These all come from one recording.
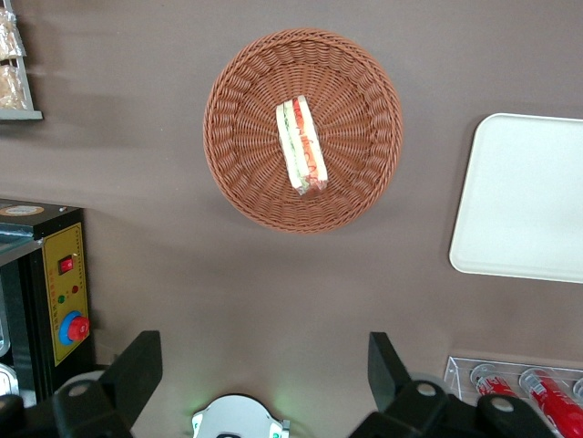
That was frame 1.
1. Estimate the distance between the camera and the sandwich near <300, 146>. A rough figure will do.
19in.
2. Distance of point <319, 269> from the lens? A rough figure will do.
25in.
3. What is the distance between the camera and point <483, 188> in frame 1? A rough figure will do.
23in.
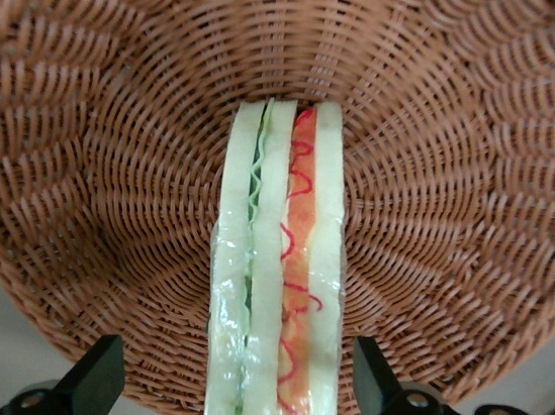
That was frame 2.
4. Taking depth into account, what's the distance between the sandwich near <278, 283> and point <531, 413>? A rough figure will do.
11in.
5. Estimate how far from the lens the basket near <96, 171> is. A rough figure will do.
8in.
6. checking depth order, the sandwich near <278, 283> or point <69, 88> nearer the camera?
The sandwich near <278, 283>.
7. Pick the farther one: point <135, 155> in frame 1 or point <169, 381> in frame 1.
Point <169, 381> in frame 1.
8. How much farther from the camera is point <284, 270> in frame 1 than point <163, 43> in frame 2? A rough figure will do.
18in.
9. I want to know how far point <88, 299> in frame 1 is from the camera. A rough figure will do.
26in.
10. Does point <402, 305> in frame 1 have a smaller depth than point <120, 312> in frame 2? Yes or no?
No.
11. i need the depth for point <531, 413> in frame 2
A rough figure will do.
12in.
